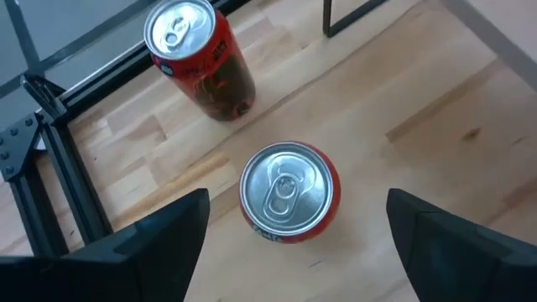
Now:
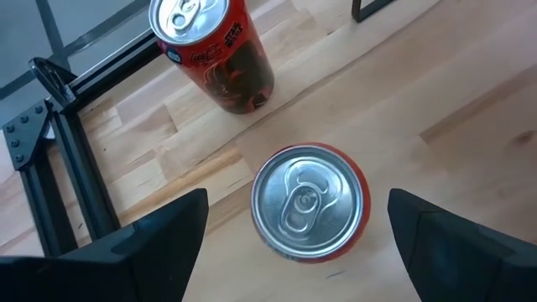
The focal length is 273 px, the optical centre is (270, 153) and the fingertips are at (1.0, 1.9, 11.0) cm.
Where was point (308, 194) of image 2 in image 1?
[288, 182]
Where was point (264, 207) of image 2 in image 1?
[251, 196]
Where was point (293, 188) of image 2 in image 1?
[275, 178]
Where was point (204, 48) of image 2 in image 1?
[194, 62]
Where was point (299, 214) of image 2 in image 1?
[281, 199]
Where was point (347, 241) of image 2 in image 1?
[321, 219]
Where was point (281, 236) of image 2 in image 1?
[266, 219]
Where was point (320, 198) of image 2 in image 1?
[298, 185]
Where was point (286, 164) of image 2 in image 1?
[268, 158]
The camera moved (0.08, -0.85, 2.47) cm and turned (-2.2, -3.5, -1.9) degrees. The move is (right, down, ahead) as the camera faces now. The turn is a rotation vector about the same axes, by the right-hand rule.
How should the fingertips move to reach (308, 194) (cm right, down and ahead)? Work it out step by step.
Same point in image 1: (288, 182)
Lens distortion: small
With the camera's turn undone = (288, 182) rotated by (2.2, 3.5, 1.9) degrees = (304, 172)
Parallax in y = 172 − 194 = -22 px
Pixels from centre = 172 − 153 = 19 px
Depth = (focal length × move down − pixels from centre × move ahead) ÷ parallax = (273 × (-0.85) − 19 × 2.47) ÷ (-22) = (-232.05 − 46.93) ÷ (-22) = -278.98 ÷ (-22) = 12.7 cm
Right of the camera = (x − centre x) × depth ÷ focal length = (308 − 270) × 12.7 ÷ 273 = 1.8 cm
Down from the camera = (y − centre y) × depth ÷ focal length = (194 − 153) × 12.7 ÷ 273 = 1.9 cm
Offset = (right, down, depth) − fingertips = (1.8, 1.9, 12.7) − (1.0, 1.9, 11.0) = (0.8, 0.0, 1.7) cm
Would closing now pinch that exact spot? no
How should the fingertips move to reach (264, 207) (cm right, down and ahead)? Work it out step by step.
Same point in image 1: (251, 196)
Lens distortion: small
With the camera's turn undone = (251, 196) rotated by (2.2, 3.5, 1.9) degrees = (267, 185)
Parallax in y = 185 − 207 = -22 px
Pixels from centre = 185 − 153 = 32 px
Depth = (focal length × move down − pixels from centre × move ahead) ÷ parallax = (273 × (-0.85) − 32 × 2.47) ÷ (-22) = (-232.05 − 79.04) ÷ (-22) = -311.09 ÷ (-22) = 14.1 cm
Right of the camera = (x − centre x) × depth ÷ focal length = (264 − 270) × 14.1 ÷ 273 = -0.3 cm
Down from the camera = (y − centre y) × depth ÷ focal length = (207 − 153) × 14.1 ÷ 273 = 2.8 cm
Offset = (right, down, depth) − fingertips = (-0.3, 2.8, 14.1) − (1.0, 1.9, 11.0) = (-1.3, 0.9, 3.1) cm
Would closing now pinch that exact spot? no
